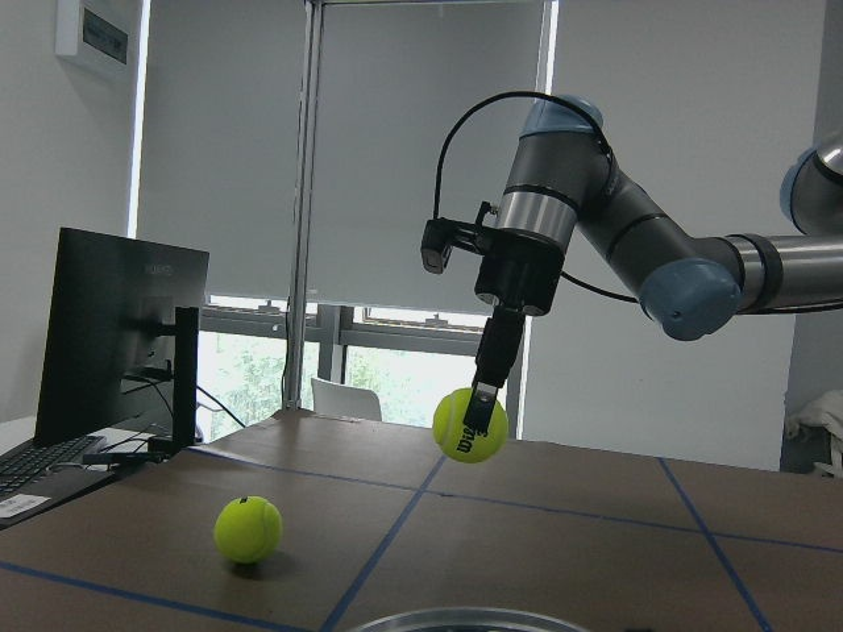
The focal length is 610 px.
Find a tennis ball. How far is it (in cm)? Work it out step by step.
Location: (246, 529)
Opposite edges: (219, 514), (277, 543)
Size in the image = sqrt((277 - 219)^2 + (543 - 514)^2) = 65 px
Real size ≈ 6.7 cm
Distance = focal length * real size / size in the image = 610 * 6.7 / 65 = 62.9 cm
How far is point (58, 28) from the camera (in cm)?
214.3
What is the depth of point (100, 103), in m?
2.38
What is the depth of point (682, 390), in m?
2.31
